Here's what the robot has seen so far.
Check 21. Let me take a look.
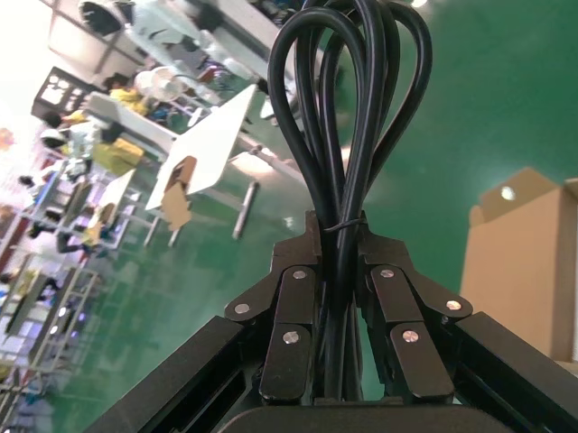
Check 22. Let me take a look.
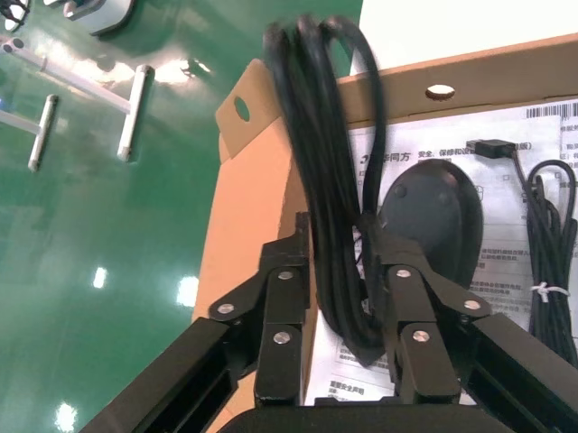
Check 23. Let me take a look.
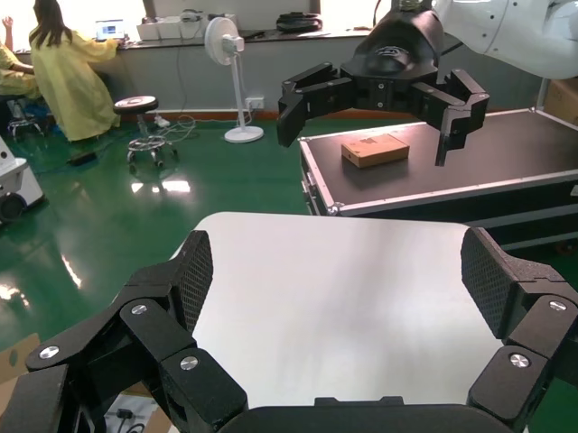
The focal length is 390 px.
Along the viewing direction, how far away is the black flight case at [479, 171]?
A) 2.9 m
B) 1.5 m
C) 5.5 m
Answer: B)
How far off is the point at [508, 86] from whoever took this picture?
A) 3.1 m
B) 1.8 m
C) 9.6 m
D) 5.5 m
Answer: A)
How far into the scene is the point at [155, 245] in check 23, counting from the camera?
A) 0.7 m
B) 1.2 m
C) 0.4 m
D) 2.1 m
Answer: D)
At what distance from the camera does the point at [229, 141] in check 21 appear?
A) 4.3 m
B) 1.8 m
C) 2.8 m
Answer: B)
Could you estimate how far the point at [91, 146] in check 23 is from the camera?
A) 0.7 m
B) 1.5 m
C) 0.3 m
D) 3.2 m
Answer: D)
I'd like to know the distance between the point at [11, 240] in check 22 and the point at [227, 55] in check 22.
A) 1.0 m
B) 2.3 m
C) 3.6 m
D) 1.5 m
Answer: D)
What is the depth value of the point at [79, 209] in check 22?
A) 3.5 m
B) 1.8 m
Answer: B)
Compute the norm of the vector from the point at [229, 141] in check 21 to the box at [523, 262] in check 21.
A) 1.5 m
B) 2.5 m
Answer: A)
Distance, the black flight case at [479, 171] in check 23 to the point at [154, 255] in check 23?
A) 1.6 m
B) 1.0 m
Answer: A)
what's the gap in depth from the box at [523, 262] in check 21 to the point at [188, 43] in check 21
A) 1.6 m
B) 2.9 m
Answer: A)
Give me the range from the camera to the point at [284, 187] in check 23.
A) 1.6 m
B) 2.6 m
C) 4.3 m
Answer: B)
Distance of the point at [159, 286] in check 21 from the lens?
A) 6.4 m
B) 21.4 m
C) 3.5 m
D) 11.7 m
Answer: C)
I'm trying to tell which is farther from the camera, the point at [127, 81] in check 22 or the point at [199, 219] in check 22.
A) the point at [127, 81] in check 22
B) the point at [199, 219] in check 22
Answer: A)
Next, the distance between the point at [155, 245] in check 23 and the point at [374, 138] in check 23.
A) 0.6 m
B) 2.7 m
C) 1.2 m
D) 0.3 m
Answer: C)
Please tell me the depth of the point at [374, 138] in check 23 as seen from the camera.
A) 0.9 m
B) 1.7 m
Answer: B)
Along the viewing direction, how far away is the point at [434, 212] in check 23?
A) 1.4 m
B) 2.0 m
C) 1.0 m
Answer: A)
